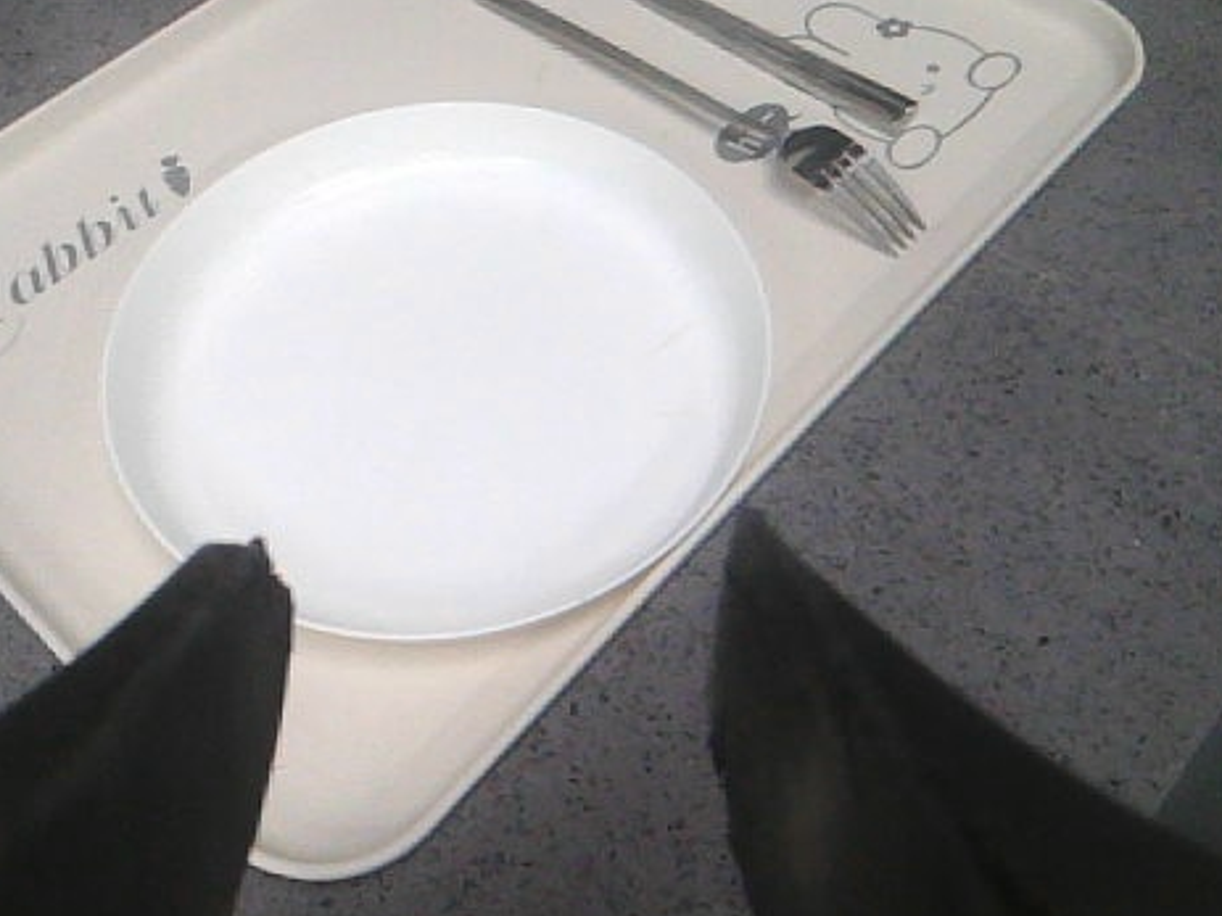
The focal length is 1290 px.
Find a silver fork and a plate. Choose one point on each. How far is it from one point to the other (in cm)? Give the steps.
Silver fork: pixel (819, 154), depth ≈ 39.7 cm
Plate: pixel (442, 352), depth ≈ 37.4 cm
Offset in the image plane ≈ 12.9 cm
Depth offset = 39.7 − 37.4 = 2.3 cm
Straight-line distance = √(offset in the image plane² + depth offset²) = √(12.9² + 2.3²) = 13.1 cm
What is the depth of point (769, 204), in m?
0.407
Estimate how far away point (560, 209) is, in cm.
40.7
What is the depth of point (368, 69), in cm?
45.6
